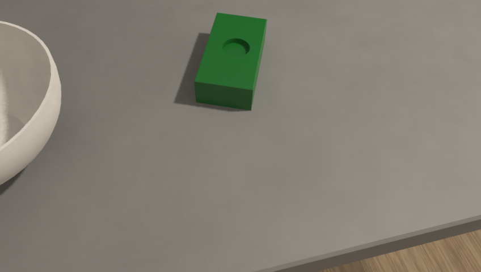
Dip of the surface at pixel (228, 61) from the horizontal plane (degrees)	0°
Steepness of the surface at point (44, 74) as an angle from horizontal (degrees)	61°
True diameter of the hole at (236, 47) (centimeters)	2.0 cm
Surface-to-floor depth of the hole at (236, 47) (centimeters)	0.4 cm
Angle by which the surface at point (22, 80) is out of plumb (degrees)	42°
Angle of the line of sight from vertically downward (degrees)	36°
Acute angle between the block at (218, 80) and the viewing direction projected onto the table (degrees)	7°
